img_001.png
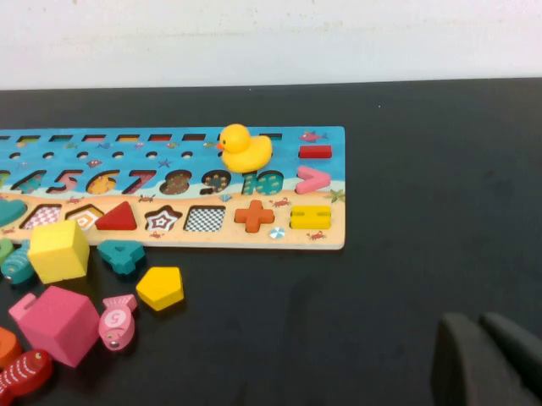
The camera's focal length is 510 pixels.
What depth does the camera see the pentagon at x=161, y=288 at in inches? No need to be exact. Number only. 14
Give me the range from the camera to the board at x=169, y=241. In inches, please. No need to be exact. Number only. 15
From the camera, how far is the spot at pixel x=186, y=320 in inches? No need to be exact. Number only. 13
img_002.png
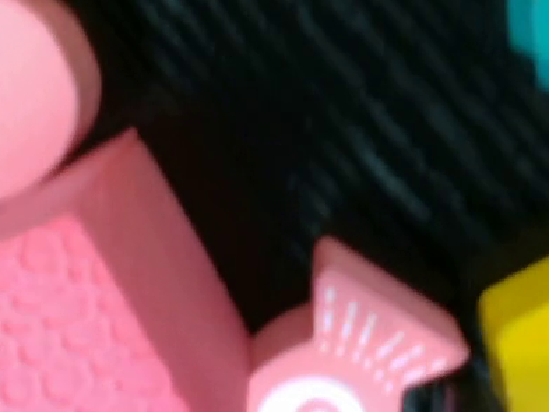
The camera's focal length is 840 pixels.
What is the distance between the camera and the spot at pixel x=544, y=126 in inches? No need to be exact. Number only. 5
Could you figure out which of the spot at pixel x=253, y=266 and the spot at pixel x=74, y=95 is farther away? spot at pixel x=253, y=266
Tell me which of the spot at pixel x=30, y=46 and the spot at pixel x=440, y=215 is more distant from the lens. spot at pixel x=440, y=215
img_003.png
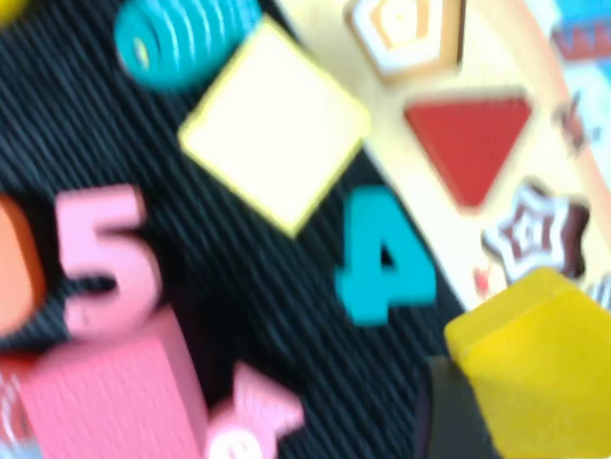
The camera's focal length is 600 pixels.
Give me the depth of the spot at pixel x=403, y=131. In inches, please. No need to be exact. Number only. 7
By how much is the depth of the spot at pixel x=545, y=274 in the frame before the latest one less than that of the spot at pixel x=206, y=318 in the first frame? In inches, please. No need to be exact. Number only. 8
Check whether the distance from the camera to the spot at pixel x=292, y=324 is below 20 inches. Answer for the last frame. yep
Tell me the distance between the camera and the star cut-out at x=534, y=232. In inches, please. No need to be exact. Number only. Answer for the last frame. 7
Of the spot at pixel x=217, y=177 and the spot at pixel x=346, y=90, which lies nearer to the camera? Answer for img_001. spot at pixel x=217, y=177
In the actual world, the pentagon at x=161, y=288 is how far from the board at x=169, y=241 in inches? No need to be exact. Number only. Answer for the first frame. 2
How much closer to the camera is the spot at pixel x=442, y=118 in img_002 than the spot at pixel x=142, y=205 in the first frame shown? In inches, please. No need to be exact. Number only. 12
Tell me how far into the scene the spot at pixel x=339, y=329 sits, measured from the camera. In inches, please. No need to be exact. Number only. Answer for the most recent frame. 8
